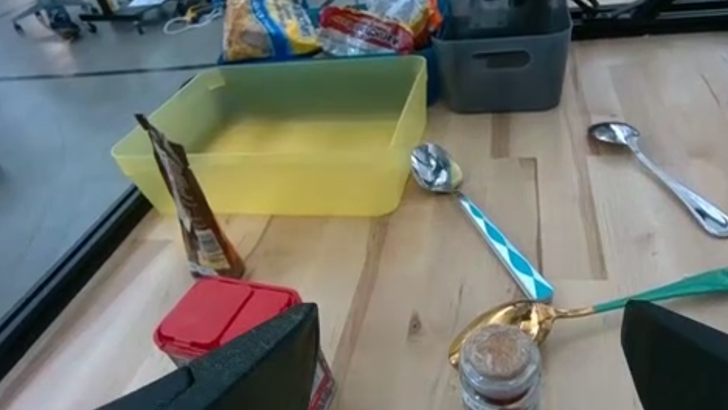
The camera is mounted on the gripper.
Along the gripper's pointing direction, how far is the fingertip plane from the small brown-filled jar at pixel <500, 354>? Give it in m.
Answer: 0.113
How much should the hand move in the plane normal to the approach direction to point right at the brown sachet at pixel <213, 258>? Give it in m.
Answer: 0.163 to the left; 0.083 down
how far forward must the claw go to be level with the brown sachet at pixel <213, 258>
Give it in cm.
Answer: 23.3
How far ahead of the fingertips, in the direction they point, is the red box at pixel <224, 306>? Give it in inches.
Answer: 4.9
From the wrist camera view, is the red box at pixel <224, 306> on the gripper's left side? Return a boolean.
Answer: true
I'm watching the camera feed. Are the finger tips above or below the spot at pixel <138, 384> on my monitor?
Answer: above
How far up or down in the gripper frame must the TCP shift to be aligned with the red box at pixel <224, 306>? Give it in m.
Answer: 0.064 down
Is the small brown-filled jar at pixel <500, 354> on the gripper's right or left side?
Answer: right
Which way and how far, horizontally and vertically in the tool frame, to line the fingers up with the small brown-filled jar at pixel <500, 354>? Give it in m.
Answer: 0.025 to the right; 0.083 down
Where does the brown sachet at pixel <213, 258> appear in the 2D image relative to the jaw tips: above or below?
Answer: above
